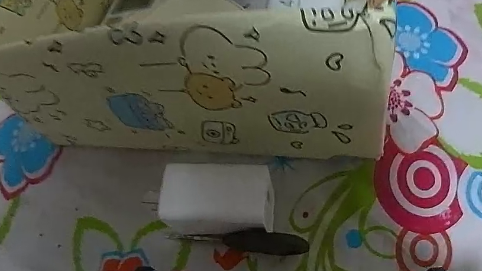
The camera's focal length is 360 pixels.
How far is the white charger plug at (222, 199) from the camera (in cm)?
15.0
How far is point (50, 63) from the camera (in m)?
0.116
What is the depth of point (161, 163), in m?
0.194
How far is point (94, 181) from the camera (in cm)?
19.2
